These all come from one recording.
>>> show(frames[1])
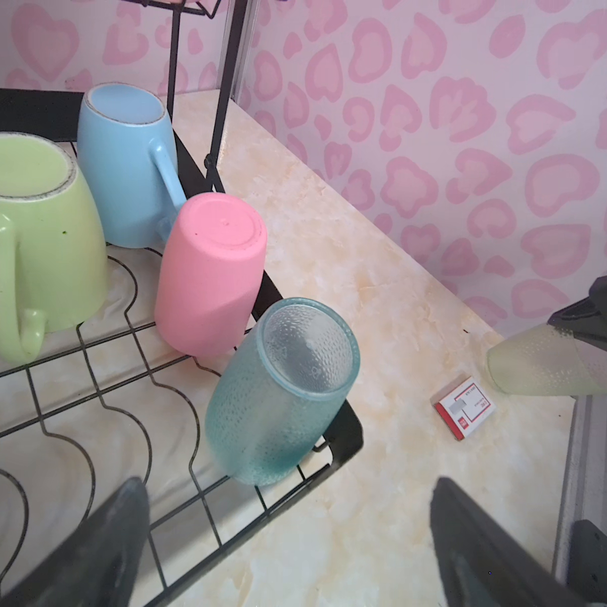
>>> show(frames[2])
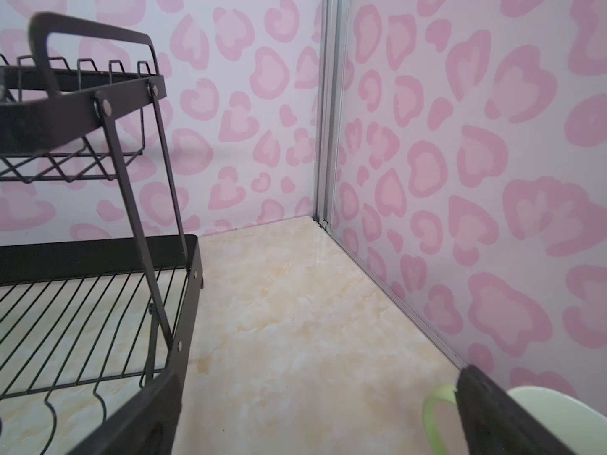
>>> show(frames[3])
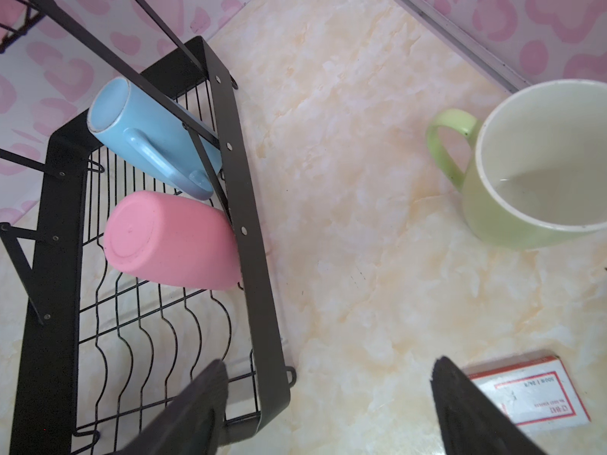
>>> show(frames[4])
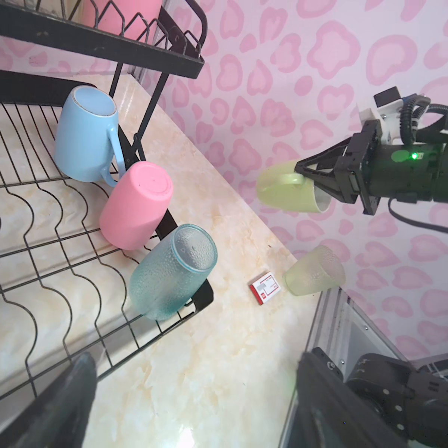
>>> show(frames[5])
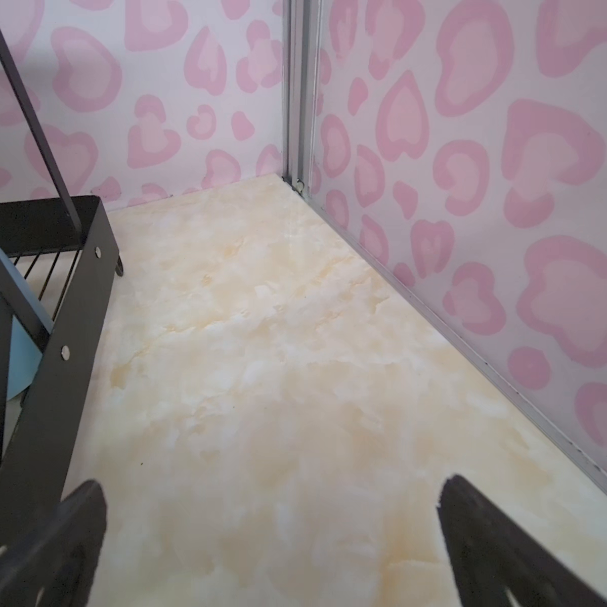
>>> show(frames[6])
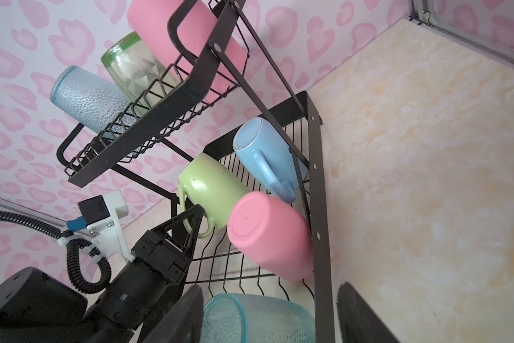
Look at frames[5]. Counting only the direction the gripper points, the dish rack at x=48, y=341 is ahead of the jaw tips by 0.090 m.
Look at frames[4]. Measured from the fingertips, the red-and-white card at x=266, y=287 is 0.424 m away.
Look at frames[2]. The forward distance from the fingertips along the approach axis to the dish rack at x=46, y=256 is 0.220 m.
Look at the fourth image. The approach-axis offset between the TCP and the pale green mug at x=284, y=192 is 0.295 m.
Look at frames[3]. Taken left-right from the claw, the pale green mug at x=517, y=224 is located 0.104 m to the right.
